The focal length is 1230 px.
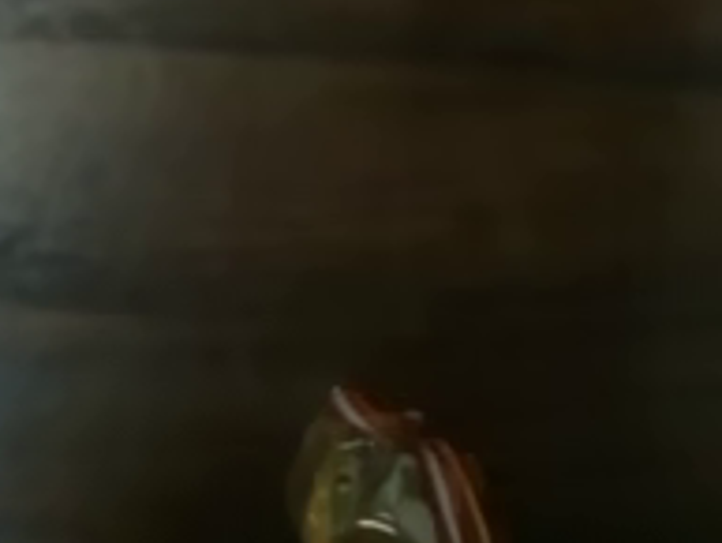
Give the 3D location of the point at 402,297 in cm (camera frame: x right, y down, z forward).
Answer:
(0.3, 0.2, 9.6)

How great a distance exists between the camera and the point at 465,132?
95 millimetres

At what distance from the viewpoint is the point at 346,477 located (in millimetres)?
89

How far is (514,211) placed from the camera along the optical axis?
96 mm

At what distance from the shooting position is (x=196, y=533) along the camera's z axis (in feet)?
0.321

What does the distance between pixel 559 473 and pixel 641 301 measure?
1.5cm

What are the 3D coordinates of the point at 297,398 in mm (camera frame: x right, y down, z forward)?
(-5, 10, 97)

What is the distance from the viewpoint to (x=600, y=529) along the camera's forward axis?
10.0cm

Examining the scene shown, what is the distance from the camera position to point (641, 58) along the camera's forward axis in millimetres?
95

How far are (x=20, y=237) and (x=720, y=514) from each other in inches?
2.36

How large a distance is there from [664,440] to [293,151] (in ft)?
0.123

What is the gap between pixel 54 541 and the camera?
0.319ft

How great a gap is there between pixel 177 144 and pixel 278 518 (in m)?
0.031

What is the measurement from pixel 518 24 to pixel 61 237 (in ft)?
0.127

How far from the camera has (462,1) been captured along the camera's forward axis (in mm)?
93

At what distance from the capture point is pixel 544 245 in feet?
0.317

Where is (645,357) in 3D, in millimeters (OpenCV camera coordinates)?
(22, 7, 98)
